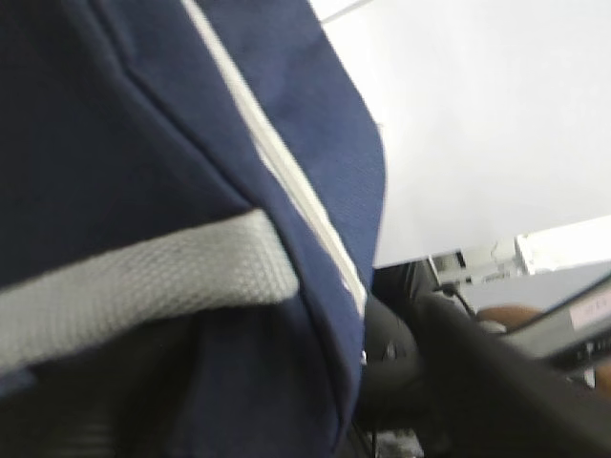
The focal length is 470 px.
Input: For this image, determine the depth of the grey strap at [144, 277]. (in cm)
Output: Close to 9.6cm.
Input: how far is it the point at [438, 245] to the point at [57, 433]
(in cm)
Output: About 74.3cm.
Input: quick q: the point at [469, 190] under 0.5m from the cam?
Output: no
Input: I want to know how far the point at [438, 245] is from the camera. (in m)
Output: About 0.759m from the camera.
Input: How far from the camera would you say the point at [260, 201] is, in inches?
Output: Roughly 4.0in.
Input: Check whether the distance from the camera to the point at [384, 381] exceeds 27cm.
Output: yes
